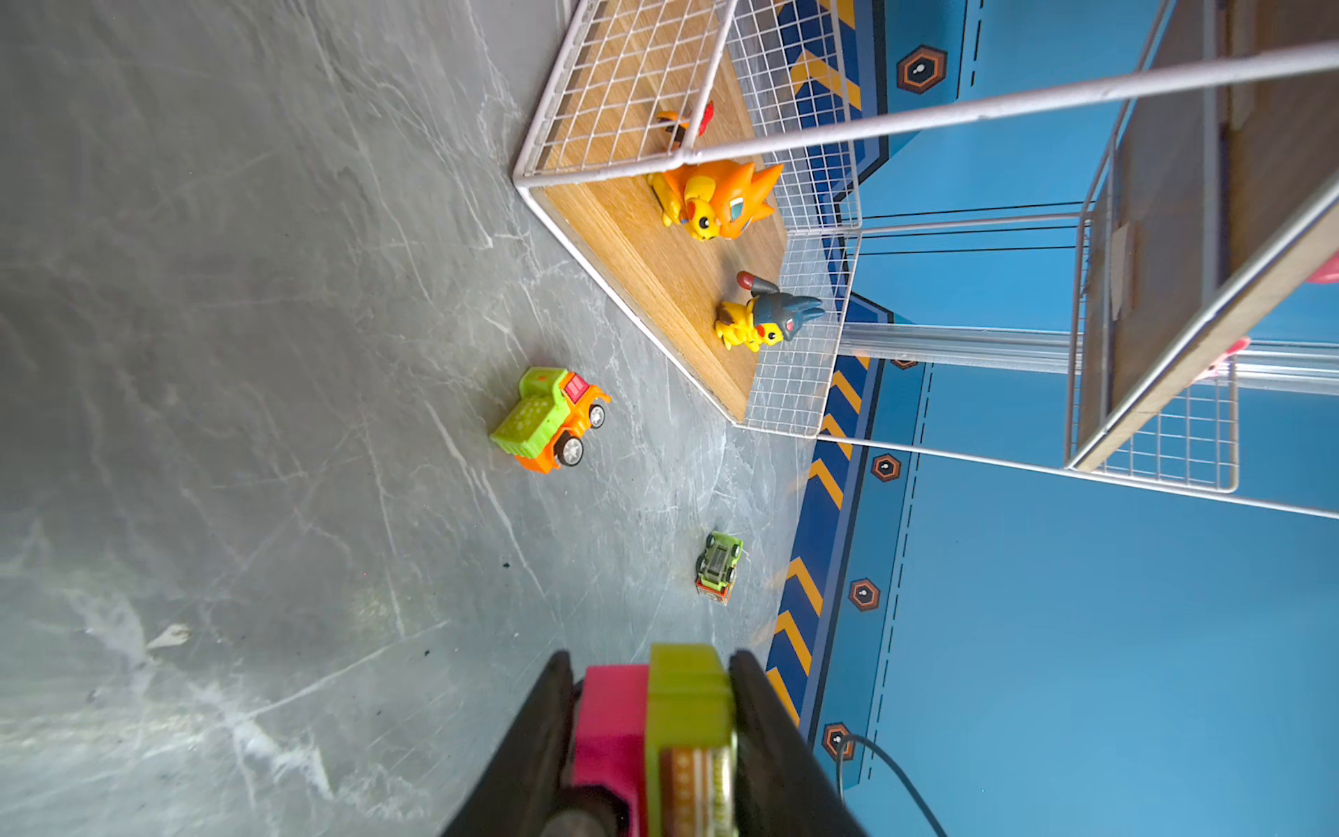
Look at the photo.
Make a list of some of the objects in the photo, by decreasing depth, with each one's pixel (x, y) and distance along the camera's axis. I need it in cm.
small green toy car: [716, 565]; 41.9 cm
yellow and gray toy figure: [773, 316]; 32.8 cm
orange dragon toy: [713, 199]; 23.2 cm
green orange toy truck: [545, 431]; 20.1 cm

